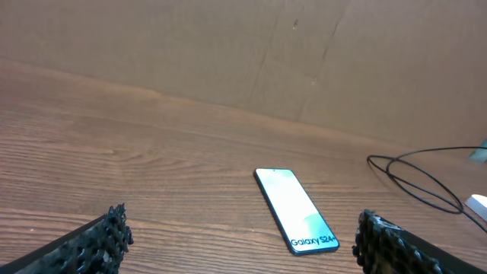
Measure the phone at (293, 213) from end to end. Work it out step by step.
Real size ~ 15.5 cm
Endpoints: (265, 168), (318, 252)
Size in the image = sqrt((318 - 265)**2 + (252 - 168)**2) = 99 px
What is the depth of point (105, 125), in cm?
41.2
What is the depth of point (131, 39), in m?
0.53
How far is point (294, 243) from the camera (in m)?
0.31
